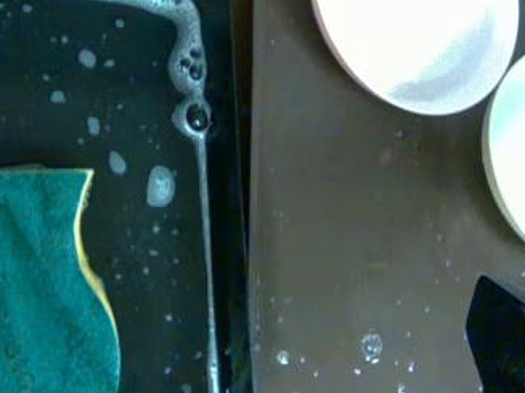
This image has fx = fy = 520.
**gripper has to go left to reach the brown tray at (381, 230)?
A. Yes B. No**
B.

**If the gripper were to line up with the sponge, would it shift left or right?
A. right B. left**
B.

**Given the gripper's current pointing direction, how far ahead of the fingertips is the sponge?
A. 2.8 cm B. 1.4 cm C. 11.9 cm D. 5.8 cm**
C.

**Question for the scene: gripper goes 40 cm ahead in its facing direction — is the brown tray still beyond it?
A. Yes B. No**
B.

